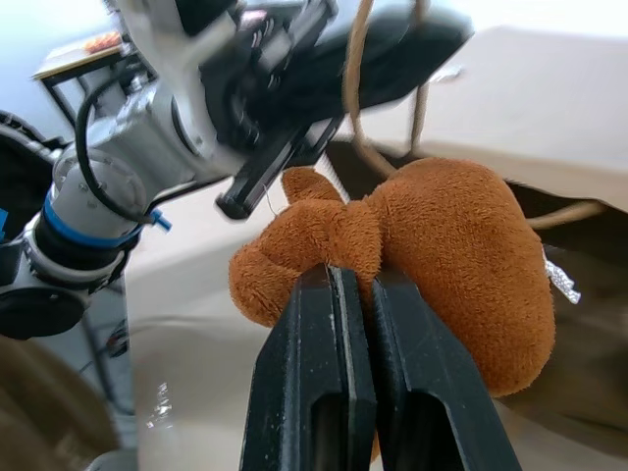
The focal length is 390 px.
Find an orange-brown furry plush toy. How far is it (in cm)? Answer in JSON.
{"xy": [445, 223], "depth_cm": 9.8}
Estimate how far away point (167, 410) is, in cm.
26.7
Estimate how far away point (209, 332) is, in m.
0.314
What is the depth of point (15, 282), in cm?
26.5
